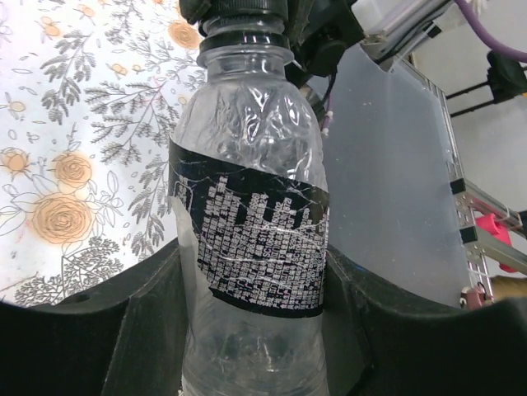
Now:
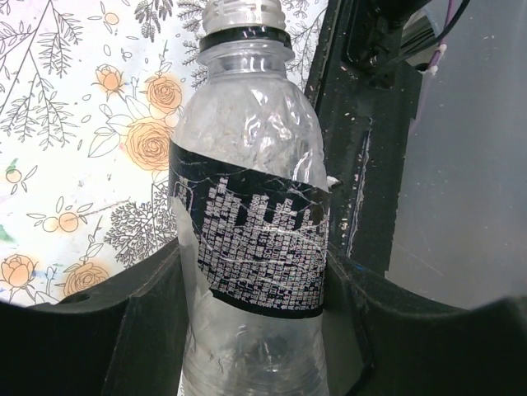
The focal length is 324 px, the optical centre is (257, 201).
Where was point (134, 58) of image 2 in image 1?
[41, 140]
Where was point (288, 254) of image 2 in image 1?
moved
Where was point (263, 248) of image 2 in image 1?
moved
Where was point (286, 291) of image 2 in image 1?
moved
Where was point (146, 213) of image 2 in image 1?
[56, 286]
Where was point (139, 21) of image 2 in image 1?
[46, 108]
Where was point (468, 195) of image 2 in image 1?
[373, 233]
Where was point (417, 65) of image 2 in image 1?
hidden
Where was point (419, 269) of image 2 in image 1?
hidden
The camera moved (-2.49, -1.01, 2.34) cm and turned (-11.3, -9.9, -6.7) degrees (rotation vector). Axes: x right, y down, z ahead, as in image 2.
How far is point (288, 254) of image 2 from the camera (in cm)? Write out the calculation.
In image 1: it moved, so can't triangulate
Depth by eye ≈ 9.2 cm
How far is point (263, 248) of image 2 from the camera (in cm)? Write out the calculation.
In image 1: it moved, so can't triangulate
Depth by eye ≈ 9.0 cm
